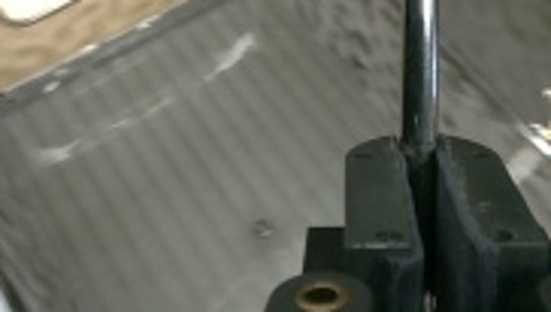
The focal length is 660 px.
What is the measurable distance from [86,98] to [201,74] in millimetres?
52

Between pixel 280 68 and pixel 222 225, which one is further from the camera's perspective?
pixel 280 68

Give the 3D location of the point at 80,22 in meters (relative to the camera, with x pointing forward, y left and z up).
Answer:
(0.315, 0.088, 0.061)

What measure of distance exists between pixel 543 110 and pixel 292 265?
0.12 m

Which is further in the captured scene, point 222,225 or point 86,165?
point 86,165

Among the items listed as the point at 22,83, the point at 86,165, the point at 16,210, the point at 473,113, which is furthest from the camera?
the point at 22,83

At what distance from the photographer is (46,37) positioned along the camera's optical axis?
31.2 cm

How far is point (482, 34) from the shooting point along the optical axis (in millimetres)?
274

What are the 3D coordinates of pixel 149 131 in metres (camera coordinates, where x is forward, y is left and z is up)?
(0.299, 0.054, 0.011)

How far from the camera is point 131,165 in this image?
291mm

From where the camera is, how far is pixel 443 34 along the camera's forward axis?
305 mm

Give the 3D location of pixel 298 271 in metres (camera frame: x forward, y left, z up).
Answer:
(0.259, -0.010, -0.045)

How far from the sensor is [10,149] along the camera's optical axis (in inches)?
11.88

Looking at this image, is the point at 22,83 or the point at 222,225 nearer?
the point at 222,225

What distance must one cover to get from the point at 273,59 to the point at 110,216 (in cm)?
10.1

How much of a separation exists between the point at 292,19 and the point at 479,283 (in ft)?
0.86

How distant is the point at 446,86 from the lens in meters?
0.23

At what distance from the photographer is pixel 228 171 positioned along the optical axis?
0.28 m

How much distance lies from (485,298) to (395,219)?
0.047ft

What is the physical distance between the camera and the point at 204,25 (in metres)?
0.33

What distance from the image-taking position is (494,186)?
0.268 feet

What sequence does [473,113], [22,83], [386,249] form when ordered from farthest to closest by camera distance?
[22,83] → [473,113] → [386,249]

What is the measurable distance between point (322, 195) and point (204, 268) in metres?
0.06
